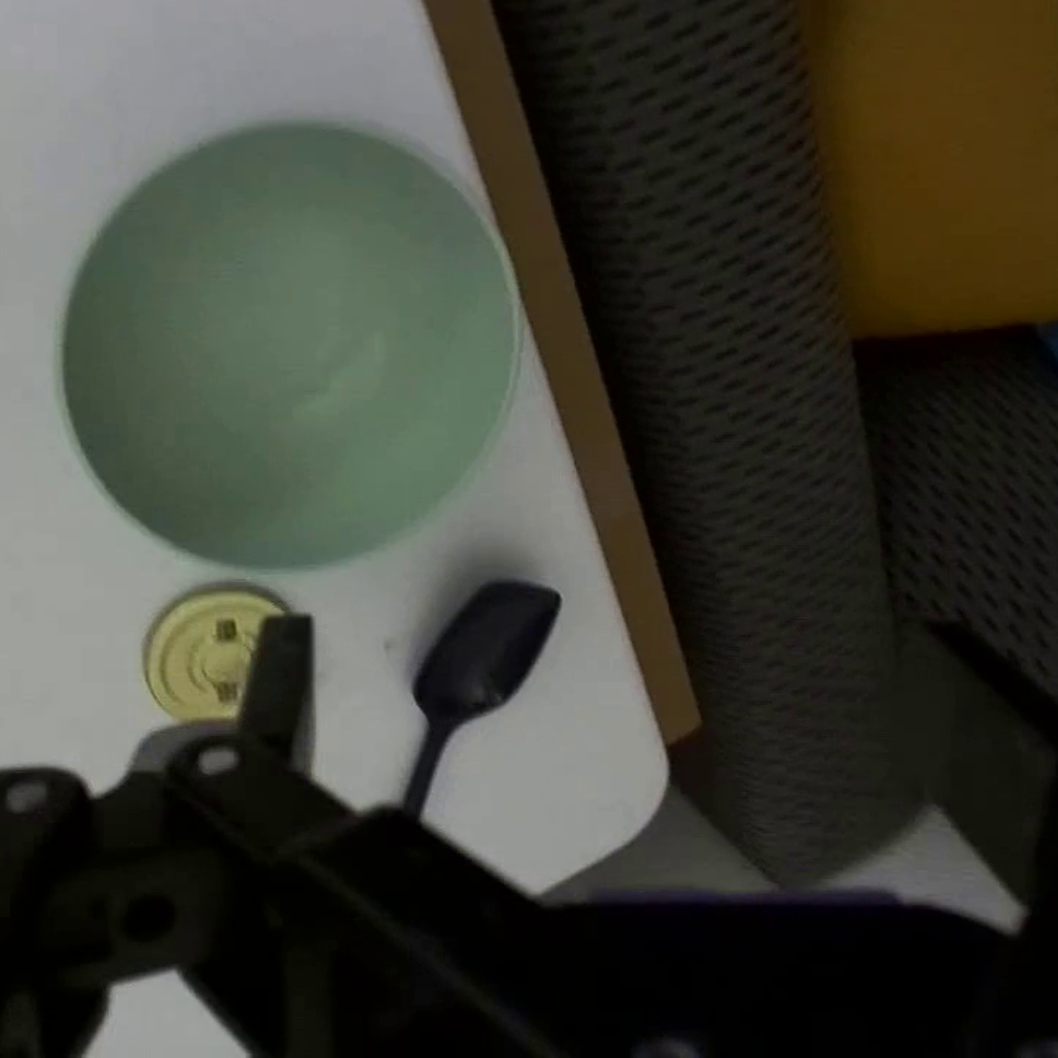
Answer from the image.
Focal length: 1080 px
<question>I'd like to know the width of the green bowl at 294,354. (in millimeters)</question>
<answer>146 millimeters.</answer>
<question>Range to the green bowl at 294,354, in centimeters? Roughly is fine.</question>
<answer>40 centimeters.</answer>
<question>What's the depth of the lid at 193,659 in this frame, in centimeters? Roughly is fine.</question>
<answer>45 centimeters.</answer>
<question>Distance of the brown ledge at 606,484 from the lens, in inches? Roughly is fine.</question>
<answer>21 inches.</answer>
